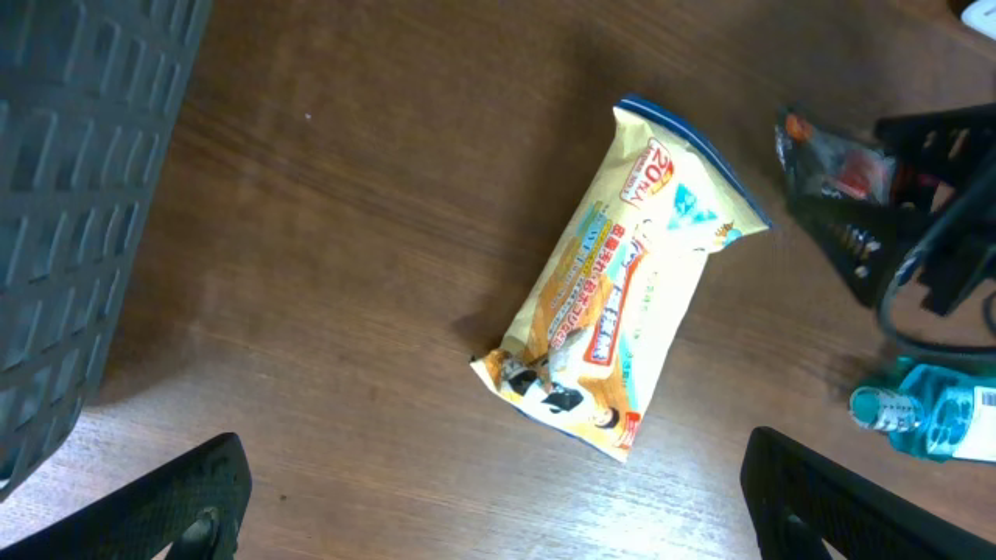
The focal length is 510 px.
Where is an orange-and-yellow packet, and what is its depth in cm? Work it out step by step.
Pixel: (665, 209)
Edges: (547, 424), (706, 140)
Span in pixels = √((706 − 547)² + (424 − 140)²) = 325 px
Actual span ≈ 19.6 cm
Distance from the camera = focal length × actual span ÷ span in pixels = 510 × 19.6 ÷ 325 = 30.8 cm
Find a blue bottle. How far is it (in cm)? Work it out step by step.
Pixel: (936, 414)
Edges: (922, 364), (922, 458)
Span in pixels = 458 − 364 = 94 px
Actual span ≈ 7.0 cm
Distance from the camera = focal length × actual span ÷ span in pixels = 510 × 7.0 ÷ 94 = 38.0 cm
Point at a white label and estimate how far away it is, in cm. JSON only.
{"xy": [973, 444], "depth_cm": 36.9}
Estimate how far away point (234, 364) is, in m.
0.32
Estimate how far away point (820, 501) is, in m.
0.07
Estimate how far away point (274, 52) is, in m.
0.29
